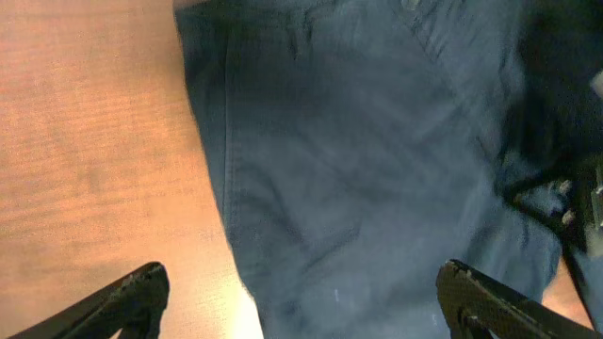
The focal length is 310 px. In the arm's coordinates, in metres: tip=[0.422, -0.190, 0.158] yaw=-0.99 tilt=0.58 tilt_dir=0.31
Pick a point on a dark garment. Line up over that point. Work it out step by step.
Dark garment: at (354, 93)
Going straight down, the gripper lands at: (268, 228)
Offset right in the image: about 0.075 m
Offset up in the image: about 0.120 m
Image right, in the arm's axes = (cos(yaw), sin(yaw)) = (cos(-0.99), sin(-0.99)) = (0.549, -0.836)
Image up, in the arm's axes = (-sin(yaw), cos(yaw)) = (0.836, 0.549)
Move = offset right * image right + offset up * image up = 0.075 * (0.549, -0.836) + 0.120 * (0.836, 0.549) = (0.141, 0.003) m
Target = tip + move = (0.422, -0.190) + (0.141, 0.003) = (0.563, -0.187) m
Length of the move = sqrt(0.141^2 + 0.003^2) = 0.141 m
Lined up before the move (within 0.02 m)? 0.141 >= 0.02, so no
